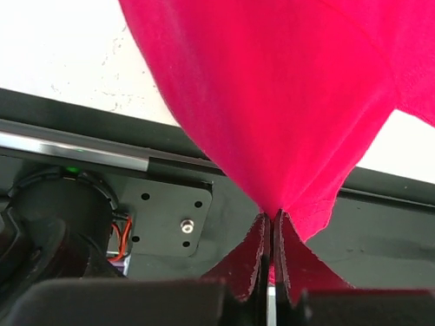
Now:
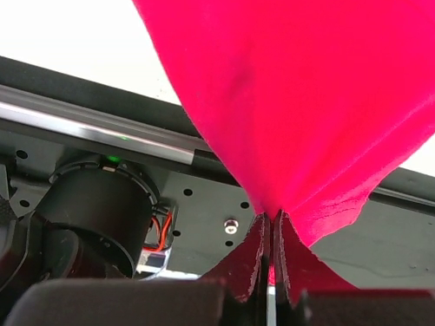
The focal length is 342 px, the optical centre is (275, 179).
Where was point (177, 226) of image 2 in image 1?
[136, 230]
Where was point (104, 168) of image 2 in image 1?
[65, 178]
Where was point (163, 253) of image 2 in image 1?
[123, 261]
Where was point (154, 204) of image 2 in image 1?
[114, 209]
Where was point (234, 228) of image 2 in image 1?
[191, 227]
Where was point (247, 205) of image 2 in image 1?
[200, 204]
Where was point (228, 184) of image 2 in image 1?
[184, 185]
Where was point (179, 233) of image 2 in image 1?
[138, 239]
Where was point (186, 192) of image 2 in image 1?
[143, 196]
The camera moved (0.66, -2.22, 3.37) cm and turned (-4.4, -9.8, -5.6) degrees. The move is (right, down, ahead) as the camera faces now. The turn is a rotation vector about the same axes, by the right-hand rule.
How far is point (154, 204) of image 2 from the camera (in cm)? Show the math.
Match in image 1: (114, 209)
Lens distortion: small
Without the rotation = (114, 209) rotated by (4.4, 9.8, 5.6) degrees = (180, 170)
Shift in y = 170 - 204 = -34 px
Pixels from centre = 170 - 179 = -9 px
Depth = (focal length · move down - pixels from centre · move ahead) / shift = (342 · (-2.22) - (-9) · 3.37) / (-34) = (-759.24 - (-30.33)) / (-34) = -728.91 / (-34) = 21.4 cm
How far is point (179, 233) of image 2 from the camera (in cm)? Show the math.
Match in image 1: (138, 239)
Lens distortion: small
Without the rotation = (138, 239) rotated by (4.4, 9.8, 5.6) degrees = (199, 200)
Shift in y = 200 - 233 = -33 px
Pixels from centre = 200 - 179 = 21 px
Depth = (focal length · move down - pixels from centre · move ahead) / shift = (342 · (-2.22) - 21 · 3.37) / (-33) = (-759.24 - 70.77) / (-33) = -830.01 / (-33) = 25.2 cm
